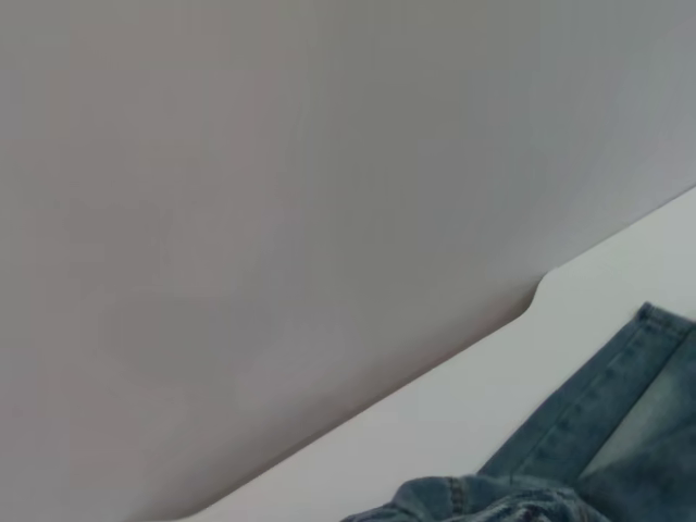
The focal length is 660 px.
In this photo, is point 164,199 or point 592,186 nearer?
point 164,199

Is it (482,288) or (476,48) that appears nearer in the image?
(476,48)

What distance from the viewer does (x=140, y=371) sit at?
0.41 metres

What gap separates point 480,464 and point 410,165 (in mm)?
202

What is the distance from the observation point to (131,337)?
393mm

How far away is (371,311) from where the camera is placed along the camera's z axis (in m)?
0.50

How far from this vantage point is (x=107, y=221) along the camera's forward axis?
1.138 feet

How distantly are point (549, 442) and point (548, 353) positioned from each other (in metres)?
0.09

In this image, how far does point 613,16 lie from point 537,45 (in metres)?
0.07

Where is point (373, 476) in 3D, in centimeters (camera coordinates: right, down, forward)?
(2.2, 14.1, 44.1)

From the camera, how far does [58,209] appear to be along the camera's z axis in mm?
330

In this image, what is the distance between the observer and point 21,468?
1.306 ft

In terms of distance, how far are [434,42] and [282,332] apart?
0.696ft

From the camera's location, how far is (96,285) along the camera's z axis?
14.31 inches

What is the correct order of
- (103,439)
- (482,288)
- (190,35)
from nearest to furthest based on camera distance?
(190,35) < (103,439) < (482,288)

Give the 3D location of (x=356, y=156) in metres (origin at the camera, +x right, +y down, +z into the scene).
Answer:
(0.010, -0.067, 0.410)

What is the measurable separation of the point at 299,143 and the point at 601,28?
24.1 cm

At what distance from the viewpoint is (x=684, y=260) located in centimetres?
55.5

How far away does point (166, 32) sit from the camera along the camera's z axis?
311 mm

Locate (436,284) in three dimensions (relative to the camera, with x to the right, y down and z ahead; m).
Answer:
(0.076, 0.016, 0.521)

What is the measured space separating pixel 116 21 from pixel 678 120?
481mm

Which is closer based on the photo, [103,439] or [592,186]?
[103,439]

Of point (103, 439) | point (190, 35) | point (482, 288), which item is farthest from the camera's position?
point (482, 288)
